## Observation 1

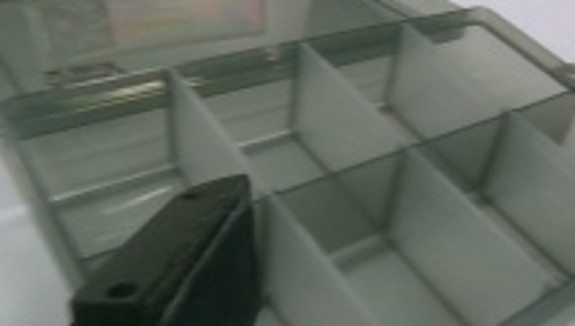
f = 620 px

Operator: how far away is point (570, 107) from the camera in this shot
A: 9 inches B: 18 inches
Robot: A: 9 inches
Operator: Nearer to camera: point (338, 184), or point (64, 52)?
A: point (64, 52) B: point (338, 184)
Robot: B: point (338, 184)
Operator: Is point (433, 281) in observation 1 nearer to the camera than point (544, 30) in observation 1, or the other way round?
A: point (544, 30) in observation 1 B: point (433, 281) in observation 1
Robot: B: point (433, 281) in observation 1
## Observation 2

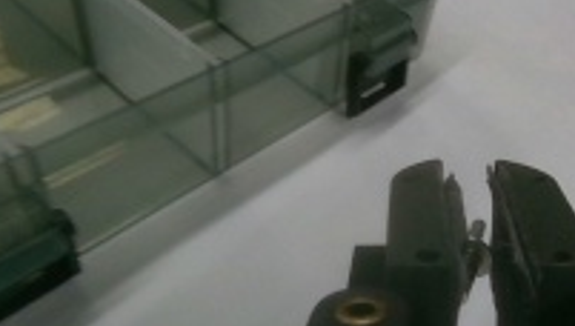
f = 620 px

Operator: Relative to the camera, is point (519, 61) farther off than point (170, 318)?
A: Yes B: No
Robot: A: Yes
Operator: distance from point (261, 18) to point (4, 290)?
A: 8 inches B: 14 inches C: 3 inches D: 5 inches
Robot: D: 5 inches
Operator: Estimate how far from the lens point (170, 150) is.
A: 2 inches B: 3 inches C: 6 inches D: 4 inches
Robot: C: 6 inches
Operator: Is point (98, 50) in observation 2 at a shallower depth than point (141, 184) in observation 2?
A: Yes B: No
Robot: B: No
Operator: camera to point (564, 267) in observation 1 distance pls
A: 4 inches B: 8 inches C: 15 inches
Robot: B: 8 inches
